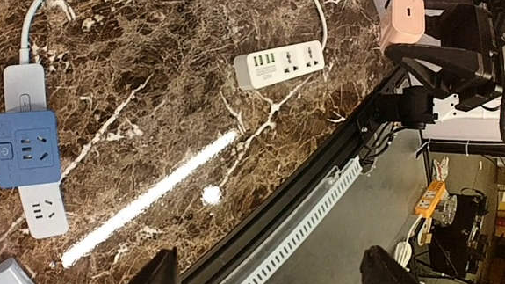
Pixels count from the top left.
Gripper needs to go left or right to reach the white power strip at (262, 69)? The white power strip at (262, 69)? left.
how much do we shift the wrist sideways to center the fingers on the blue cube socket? 19.4 centimetres left, approximately.
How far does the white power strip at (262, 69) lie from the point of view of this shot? Around 41.0 centimetres.
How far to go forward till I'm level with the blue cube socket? 8.7 centimetres in the pointing direction.
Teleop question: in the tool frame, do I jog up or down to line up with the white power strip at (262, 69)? Move down.
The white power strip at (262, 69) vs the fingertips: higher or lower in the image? In the image, the white power strip at (262, 69) appears higher than the fingertips.
